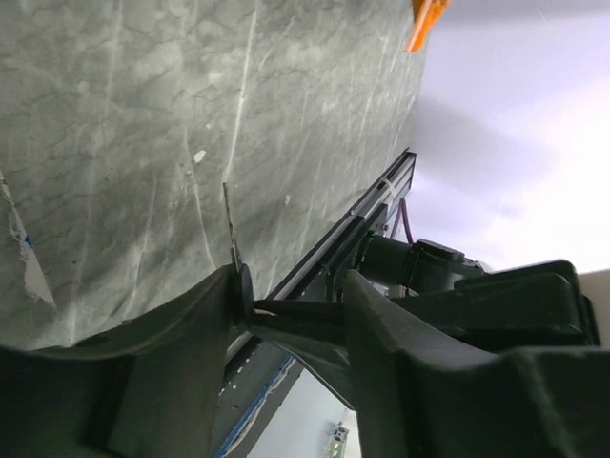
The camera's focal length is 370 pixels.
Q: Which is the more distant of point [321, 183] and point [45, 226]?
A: point [321, 183]
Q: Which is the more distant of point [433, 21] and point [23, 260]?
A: point [433, 21]
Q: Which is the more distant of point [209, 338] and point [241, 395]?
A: point [241, 395]
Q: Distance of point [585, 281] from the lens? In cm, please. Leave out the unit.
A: 14.6
